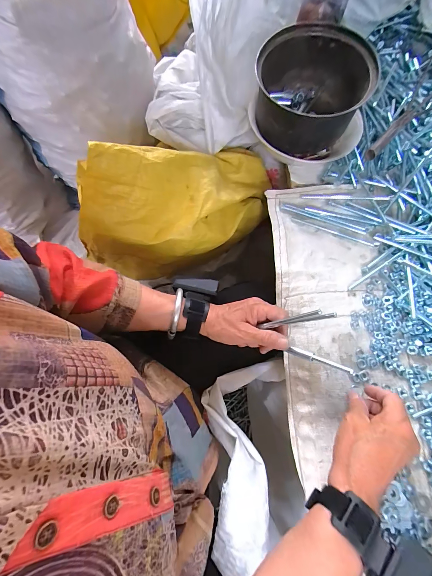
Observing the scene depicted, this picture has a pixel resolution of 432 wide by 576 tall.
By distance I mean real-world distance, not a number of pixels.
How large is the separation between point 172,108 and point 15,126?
0.907 feet

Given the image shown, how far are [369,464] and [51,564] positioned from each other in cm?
27.2

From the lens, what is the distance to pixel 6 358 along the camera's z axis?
0.553 feet

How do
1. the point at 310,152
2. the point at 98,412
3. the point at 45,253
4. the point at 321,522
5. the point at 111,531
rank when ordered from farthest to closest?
the point at 310,152 → the point at 45,253 → the point at 321,522 → the point at 98,412 → the point at 111,531

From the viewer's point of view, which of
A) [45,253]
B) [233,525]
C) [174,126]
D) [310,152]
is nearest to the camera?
[45,253]

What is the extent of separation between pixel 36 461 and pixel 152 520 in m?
0.106

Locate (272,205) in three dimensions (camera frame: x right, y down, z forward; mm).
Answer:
(100, -147, 465)

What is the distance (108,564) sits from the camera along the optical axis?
0.563ft

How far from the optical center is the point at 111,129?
1.497 ft

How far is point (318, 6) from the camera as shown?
1.443 ft

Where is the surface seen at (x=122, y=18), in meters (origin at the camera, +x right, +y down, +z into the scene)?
(-0.144, -0.416, 0.402)

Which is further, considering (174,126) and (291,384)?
(174,126)

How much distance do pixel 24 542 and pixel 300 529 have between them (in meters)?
0.226

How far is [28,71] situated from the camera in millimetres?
363

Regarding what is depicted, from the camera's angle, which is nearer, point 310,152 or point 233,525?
point 233,525

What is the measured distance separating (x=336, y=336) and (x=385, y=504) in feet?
0.681

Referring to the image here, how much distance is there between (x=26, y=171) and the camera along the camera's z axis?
528mm

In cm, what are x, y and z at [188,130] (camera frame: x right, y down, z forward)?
(-5.5, -31.6, 52.4)

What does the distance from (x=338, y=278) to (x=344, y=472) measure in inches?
10.19

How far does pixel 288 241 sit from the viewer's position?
420mm

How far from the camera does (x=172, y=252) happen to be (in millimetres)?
476

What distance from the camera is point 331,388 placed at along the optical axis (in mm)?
372

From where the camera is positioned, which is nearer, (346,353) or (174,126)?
(346,353)
